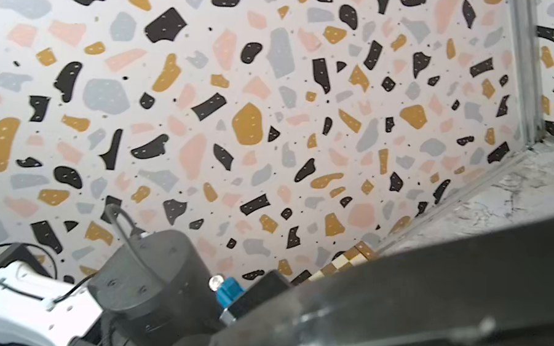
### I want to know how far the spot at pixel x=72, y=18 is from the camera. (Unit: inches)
22.9 inches

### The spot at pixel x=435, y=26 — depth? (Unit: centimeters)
73.2 centimeters

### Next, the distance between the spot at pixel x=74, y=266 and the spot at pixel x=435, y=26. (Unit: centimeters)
72.3 centimeters

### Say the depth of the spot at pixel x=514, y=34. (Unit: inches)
30.3 inches

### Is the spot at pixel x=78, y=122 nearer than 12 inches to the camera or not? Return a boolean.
False

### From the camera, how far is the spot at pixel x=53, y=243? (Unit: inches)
26.0 inches

